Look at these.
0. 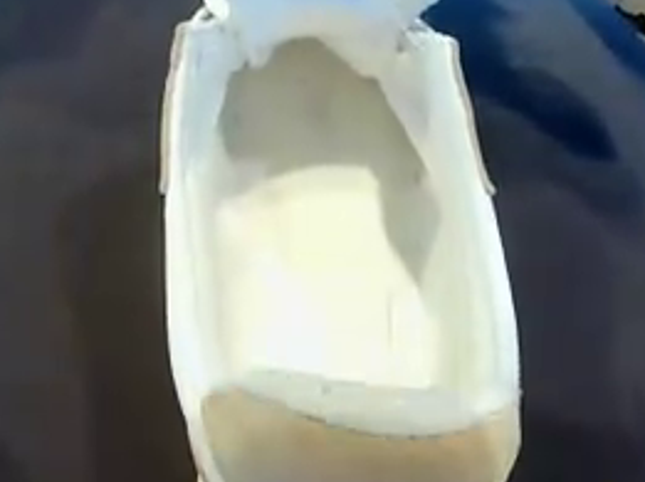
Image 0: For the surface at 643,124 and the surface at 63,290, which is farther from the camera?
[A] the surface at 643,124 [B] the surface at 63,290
A
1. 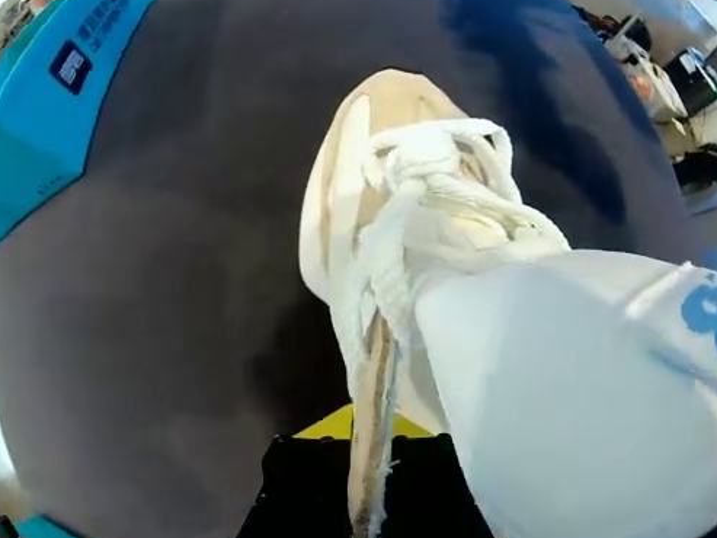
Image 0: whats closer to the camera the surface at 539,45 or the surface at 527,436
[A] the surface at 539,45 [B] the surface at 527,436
B
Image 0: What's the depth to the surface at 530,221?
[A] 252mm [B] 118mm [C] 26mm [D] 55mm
A
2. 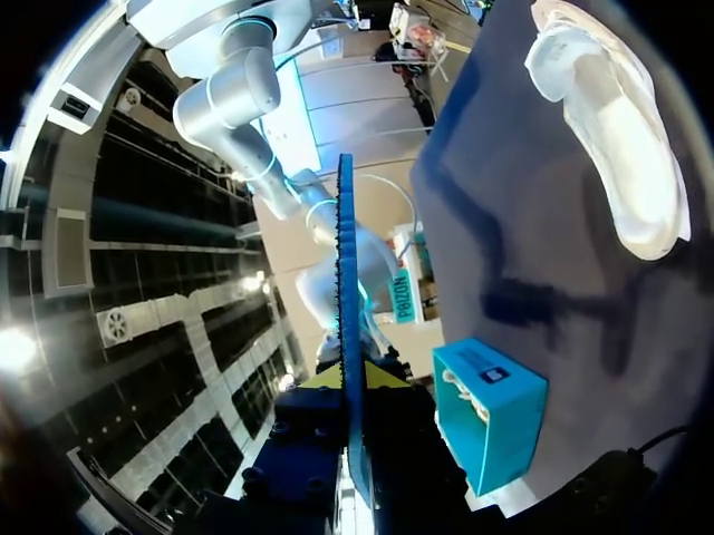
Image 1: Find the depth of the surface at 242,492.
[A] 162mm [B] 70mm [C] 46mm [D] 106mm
A
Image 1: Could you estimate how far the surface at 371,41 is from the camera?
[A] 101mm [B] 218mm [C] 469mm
B
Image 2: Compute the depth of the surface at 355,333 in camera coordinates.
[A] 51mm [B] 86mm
B
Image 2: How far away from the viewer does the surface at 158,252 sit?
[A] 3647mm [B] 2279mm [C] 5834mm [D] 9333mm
A
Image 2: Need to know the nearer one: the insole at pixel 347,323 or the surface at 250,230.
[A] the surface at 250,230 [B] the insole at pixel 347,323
B
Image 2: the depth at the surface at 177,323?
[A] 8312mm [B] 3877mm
B
